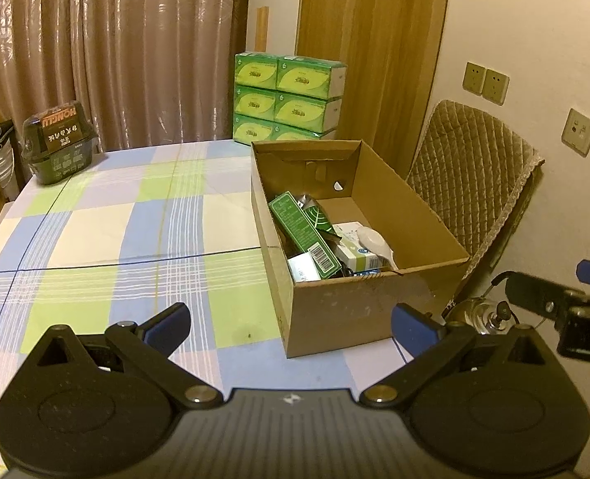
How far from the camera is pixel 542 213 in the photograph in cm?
58.5

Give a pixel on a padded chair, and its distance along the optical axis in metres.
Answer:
(475, 187), 0.720 metres

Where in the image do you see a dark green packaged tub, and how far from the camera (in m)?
(61, 146), 0.529 m

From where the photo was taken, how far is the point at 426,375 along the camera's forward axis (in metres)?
0.067

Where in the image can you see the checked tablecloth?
(112, 232)

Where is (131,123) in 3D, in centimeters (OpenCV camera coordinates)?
(-85.4, -59.9, 136.2)

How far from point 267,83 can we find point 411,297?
57.4 centimetres

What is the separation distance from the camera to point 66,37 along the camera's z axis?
2.965 ft

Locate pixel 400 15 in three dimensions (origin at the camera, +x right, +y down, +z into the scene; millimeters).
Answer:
(311, -653, 684)

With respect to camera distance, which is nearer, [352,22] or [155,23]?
[352,22]

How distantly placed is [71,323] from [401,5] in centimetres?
105.7

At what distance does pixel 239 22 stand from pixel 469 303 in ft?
4.921

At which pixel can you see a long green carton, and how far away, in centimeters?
[304, 232], 35.9 centimeters

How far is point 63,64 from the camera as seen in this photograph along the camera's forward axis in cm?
96.9

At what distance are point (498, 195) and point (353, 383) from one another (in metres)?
0.616

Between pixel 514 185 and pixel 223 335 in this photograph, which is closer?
pixel 223 335

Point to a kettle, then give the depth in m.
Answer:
(483,315), 0.589 m

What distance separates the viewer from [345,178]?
582 mm

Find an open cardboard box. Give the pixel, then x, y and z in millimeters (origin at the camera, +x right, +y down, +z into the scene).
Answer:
[351, 298], at (54, 56, 285)

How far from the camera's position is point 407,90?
86.4 cm

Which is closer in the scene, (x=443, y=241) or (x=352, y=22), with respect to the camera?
(x=443, y=241)

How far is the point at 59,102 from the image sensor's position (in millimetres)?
1071

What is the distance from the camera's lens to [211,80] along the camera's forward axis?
1.365 metres
